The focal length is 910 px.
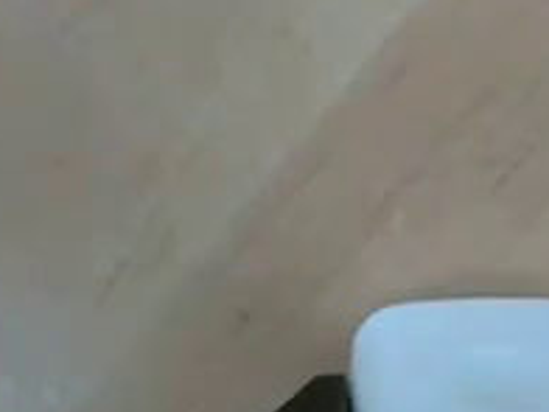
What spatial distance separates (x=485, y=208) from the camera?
104 mm

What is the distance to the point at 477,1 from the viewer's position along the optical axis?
0.309 ft

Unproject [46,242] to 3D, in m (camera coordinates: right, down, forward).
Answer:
(-0.024, 0.004, 0.101)

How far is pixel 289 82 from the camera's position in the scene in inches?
3.78

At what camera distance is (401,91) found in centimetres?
9.7

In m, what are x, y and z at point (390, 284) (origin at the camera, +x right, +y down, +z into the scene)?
(0.014, 0.009, 0.107)

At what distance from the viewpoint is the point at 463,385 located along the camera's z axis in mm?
89

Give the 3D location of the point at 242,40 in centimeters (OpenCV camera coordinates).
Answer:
(-0.3, -1.6, 9.4)

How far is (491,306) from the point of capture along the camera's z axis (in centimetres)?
10.3

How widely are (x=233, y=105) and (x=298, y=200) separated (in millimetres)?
13

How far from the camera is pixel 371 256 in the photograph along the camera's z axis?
10.5 centimetres

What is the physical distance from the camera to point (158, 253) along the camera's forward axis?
0.336 feet

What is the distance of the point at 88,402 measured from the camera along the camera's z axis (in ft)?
0.36
